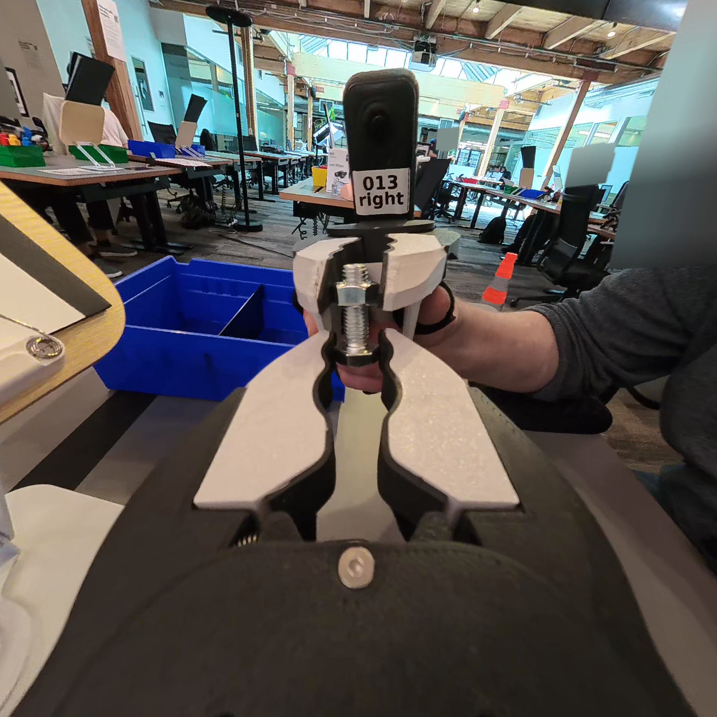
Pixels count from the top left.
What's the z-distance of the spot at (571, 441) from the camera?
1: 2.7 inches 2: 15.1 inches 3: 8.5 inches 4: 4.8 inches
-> 2
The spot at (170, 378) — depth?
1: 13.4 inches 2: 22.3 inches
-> 1
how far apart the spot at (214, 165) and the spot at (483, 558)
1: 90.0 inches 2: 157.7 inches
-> 2
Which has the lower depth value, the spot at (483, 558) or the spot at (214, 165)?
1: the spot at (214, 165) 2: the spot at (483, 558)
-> 2
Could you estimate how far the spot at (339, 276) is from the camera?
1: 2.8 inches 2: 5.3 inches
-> 2
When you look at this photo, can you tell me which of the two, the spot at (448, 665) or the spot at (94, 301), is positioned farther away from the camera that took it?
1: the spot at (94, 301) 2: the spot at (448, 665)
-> 1
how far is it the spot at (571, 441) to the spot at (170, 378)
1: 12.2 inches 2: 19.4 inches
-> 2
